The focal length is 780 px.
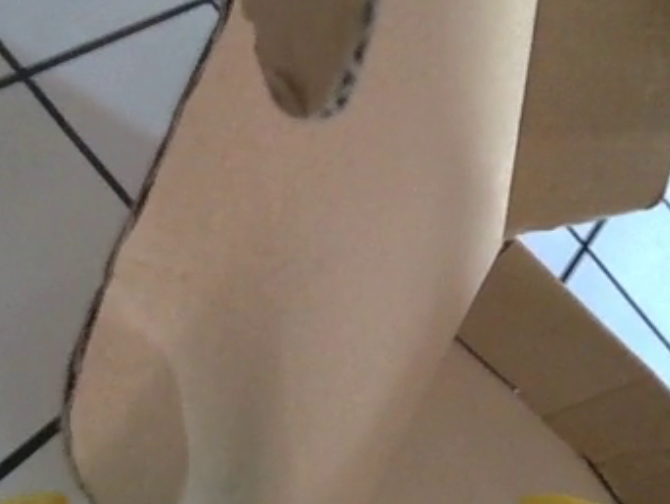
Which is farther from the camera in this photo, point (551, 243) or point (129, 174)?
point (551, 243)

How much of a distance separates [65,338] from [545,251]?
0.244 m

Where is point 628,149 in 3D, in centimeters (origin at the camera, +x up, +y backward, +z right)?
(3.1, -23.7, 8.7)

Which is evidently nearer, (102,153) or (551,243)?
(102,153)

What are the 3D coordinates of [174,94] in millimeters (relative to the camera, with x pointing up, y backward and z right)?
(60, -291, -61)

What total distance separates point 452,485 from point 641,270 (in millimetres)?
204

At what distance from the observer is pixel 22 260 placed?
0.227m

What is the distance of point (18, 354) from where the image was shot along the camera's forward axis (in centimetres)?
21.4

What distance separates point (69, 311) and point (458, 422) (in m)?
0.149

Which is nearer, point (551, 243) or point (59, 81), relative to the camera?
point (59, 81)

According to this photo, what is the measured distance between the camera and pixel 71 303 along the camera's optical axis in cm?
23.1

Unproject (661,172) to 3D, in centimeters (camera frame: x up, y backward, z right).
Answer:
(2.4, -24.1, 9.9)

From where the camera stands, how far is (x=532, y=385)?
31.0 cm

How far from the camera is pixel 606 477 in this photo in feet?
1.055

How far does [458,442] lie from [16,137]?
0.189 m

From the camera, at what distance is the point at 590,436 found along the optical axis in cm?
31.4

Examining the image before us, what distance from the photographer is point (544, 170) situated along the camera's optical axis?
239 mm

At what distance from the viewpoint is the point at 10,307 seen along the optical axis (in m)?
0.219

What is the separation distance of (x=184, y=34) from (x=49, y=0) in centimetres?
5.5

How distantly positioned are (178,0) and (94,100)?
0.234ft

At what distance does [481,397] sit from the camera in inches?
12.09
